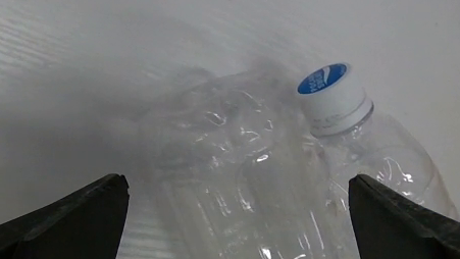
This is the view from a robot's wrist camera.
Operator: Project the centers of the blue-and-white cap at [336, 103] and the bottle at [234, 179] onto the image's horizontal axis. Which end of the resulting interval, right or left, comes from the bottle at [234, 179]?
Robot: left
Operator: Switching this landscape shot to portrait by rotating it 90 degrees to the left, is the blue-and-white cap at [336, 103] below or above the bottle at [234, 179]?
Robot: above
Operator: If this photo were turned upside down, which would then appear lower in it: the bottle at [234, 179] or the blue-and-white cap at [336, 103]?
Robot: the blue-and-white cap
